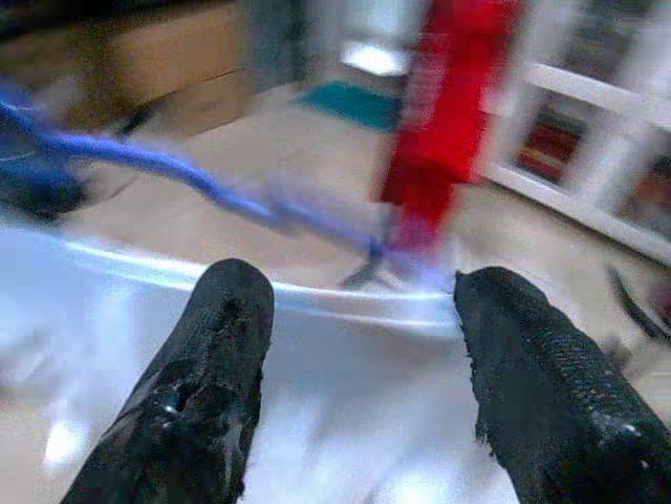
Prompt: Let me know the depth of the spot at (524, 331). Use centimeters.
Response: approximately 7.3 cm

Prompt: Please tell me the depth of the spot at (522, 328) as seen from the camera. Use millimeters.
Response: approximately 74 mm

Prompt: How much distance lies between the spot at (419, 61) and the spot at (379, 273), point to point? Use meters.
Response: approximately 0.497 m

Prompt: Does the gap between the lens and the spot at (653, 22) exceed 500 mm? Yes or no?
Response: yes

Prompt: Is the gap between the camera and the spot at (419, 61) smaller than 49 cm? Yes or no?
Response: no

